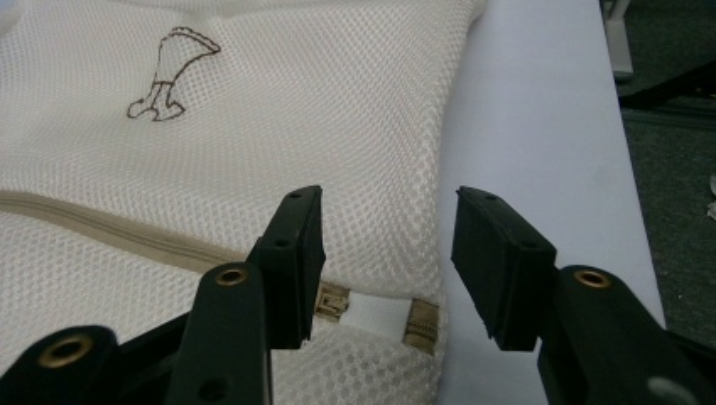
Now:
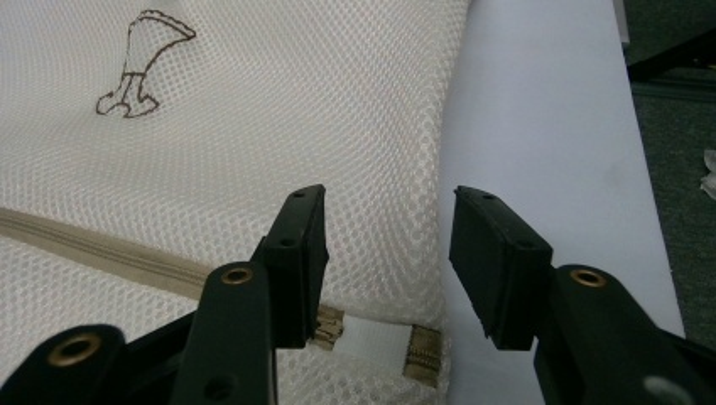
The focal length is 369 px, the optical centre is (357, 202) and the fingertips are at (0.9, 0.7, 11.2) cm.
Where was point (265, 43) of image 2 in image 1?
[284, 57]
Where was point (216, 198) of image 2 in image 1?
[236, 189]
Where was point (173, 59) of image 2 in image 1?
[199, 71]
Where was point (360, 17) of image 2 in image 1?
[370, 35]
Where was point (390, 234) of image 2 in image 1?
[393, 220]
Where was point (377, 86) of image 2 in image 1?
[385, 94]
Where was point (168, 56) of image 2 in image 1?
[194, 67]
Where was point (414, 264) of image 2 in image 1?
[414, 244]
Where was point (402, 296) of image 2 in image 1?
[403, 272]
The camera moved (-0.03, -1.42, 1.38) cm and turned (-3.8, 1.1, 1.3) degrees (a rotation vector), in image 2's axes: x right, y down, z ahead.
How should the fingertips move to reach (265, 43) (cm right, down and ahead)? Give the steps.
Match in image 1: (284, 57)
Lens distortion: small, but the point shifts too little to triangulate reliably
Depth ≈ 20.8 cm
Right of the camera = (x - centre x) × depth / focal length = (265 - 357) × 20.8 / 369 = -5.2 cm
Down from the camera = (y - centre y) × depth / focal length = (43 - 202) × 20.8 / 369 = -9.0 cm
From the fingertips = (right, down, depth) - fingertips = (-5.2, -9.0, 20.8) - (0.9, 0.7, 11.2) = (-6.1, -9.7, 9.6) cm
Between the fingers? no
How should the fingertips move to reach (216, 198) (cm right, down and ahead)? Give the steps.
Match in image 1: (236, 189)
Lens distortion: small
With the camera's turn undone = (236, 189) rotated by (3.8, -1.1, -1.3) degrees = (227, 167)
Shift in y = 167 - 198 = -31 px
Pixels from centre = 167 - 202 = -35 px
Depth = (focal length × move down - pixels from centre × move ahead) / shift = (369 × (-1.42) - (-35) × 1.38) / (-31) = (-523.98 - (-48.3)) / (-31) = -475.68 / (-31) = 15.3 cm
Right of the camera = (x - centre x) × depth / focal length = (216 - 357) × 15.3 / 369 = -5.8 cm
Down from the camera = (y - centre y) × depth / focal length = (198 - 202) × 15.3 / 369 = -0.2 cm
From the fingertips = (right, down, depth) - fingertips = (-5.8, -0.2, 15.3) - (0.9, 0.7, 11.2) = (-6.7, -0.9, 4.1) cm
Between the fingers? no
